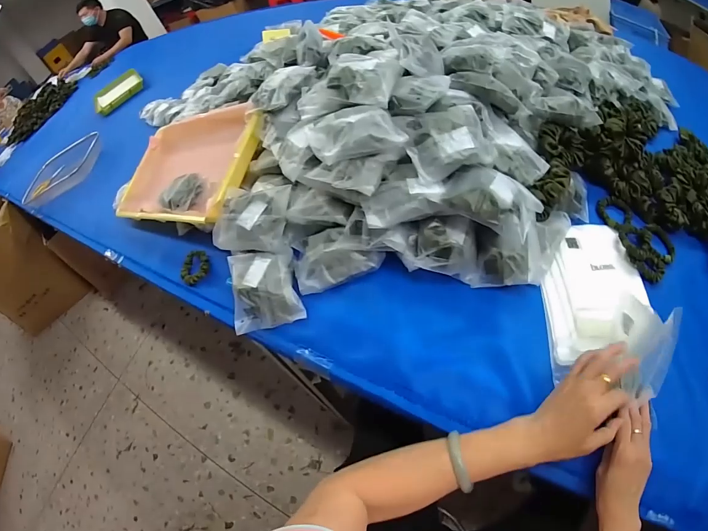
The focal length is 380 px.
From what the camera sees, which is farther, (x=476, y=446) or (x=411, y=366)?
(x=411, y=366)

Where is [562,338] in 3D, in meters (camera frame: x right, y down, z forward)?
(0.280, 0.086, 0.437)

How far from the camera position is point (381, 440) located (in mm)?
619

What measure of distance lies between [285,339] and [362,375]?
0.127 meters

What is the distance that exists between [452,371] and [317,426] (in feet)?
2.735

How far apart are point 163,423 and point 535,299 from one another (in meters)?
1.386

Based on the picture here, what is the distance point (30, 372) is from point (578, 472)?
2540 millimetres

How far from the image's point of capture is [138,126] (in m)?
1.203

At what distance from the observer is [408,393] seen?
0.449m

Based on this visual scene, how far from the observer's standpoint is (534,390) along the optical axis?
1.356 ft

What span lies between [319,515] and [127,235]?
76.2cm

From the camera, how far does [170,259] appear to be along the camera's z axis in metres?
0.676

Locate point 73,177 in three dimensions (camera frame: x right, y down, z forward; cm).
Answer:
(-98.6, -35.3, 106.2)

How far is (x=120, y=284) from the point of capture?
1740mm

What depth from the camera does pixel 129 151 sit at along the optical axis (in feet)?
3.617

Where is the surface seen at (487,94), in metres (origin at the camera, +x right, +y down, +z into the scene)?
(0.220, -0.267, 0.525)

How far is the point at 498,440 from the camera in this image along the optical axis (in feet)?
1.112

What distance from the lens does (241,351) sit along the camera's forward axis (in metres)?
1.367

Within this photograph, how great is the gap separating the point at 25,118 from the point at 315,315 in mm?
2894
